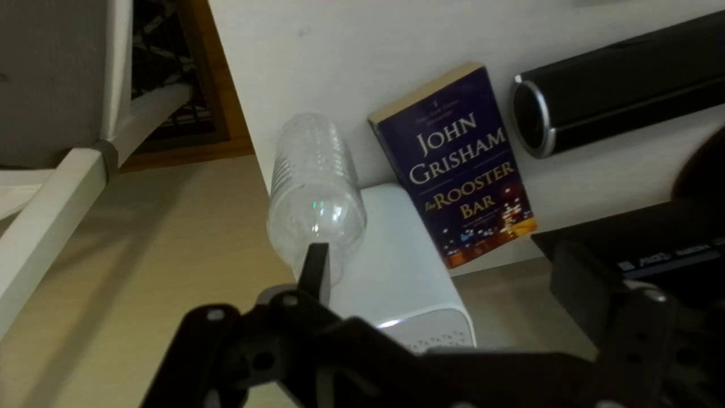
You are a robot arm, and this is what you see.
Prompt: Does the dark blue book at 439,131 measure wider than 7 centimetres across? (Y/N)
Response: Y

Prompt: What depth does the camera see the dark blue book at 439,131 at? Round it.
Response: It's roughly 0.37 metres from the lens.

